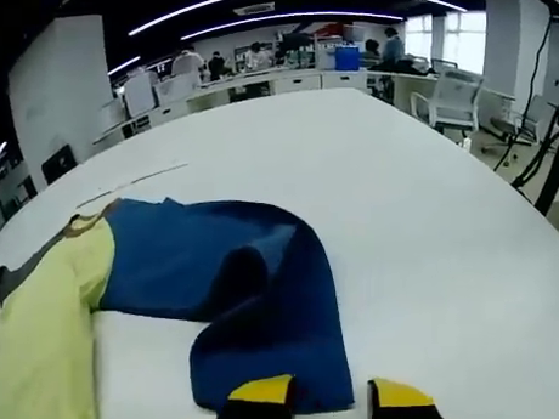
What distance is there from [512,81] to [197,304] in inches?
161.95

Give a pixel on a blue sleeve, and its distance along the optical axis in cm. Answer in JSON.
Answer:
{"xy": [247, 295], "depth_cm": 14.1}

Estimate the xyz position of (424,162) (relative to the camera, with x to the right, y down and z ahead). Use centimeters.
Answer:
(18.4, -7.0, 29.3)

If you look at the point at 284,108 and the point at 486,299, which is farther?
the point at 284,108

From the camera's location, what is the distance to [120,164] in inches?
22.93

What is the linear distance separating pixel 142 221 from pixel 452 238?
319 millimetres

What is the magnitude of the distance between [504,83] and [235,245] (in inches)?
163.55

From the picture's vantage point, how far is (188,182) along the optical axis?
0.347 meters

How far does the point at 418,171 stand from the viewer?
10.68 inches

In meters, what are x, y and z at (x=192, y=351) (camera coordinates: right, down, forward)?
(-0.055, 0.079, 0.128)

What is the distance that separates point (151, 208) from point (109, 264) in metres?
0.097

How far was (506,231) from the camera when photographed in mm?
166

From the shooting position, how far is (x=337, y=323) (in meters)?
0.131

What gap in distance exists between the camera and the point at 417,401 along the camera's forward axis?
0.064m

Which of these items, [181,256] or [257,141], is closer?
[181,256]

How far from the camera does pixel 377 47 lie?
3297 mm

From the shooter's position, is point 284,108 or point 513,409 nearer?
point 513,409

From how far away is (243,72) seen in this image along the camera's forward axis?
507.9 centimetres
